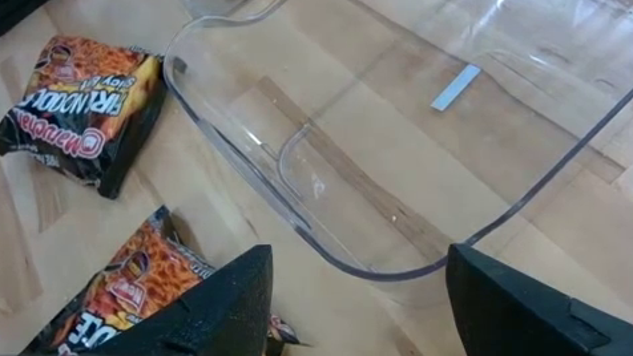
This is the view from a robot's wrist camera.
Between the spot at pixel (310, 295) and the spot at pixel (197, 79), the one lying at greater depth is the spot at pixel (197, 79).
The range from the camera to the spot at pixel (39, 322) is 28.9 cm.
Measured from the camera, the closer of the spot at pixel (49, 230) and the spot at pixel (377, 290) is the spot at pixel (377, 290).
